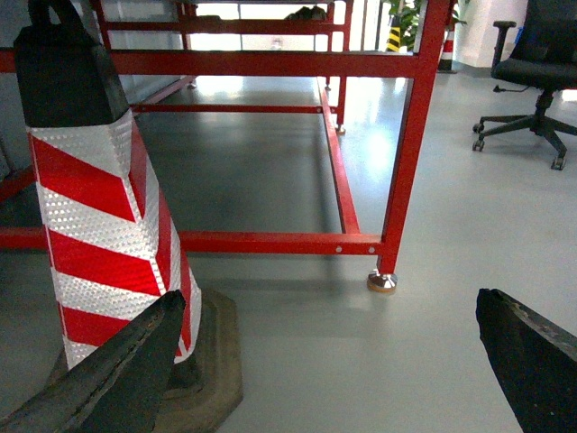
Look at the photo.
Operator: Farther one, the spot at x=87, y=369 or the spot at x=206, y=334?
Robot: the spot at x=206, y=334
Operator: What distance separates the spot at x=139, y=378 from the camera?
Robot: 7.4 cm
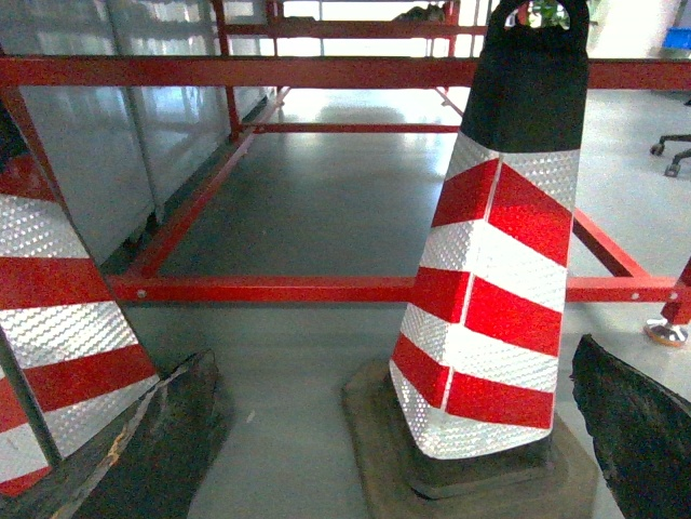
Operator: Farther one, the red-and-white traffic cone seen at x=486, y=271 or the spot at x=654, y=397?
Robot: the red-and-white traffic cone seen at x=486, y=271
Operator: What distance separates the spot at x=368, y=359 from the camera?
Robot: 91.8 cm
